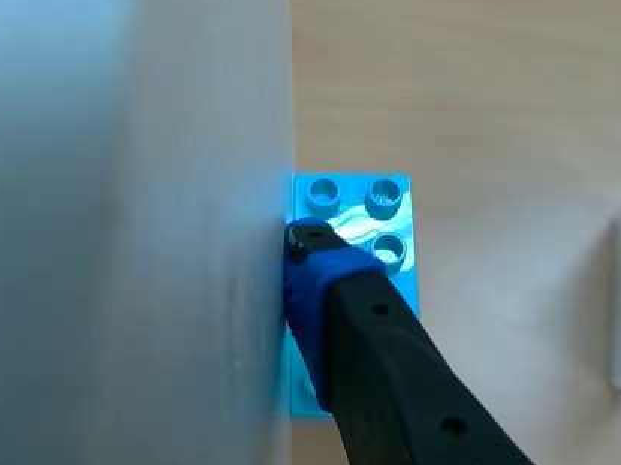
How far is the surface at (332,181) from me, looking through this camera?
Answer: ~15.6 centimeters
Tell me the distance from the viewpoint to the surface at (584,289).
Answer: ~20.6 centimeters
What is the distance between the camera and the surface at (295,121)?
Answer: ~25.7 centimeters
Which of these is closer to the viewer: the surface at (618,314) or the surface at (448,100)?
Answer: the surface at (618,314)
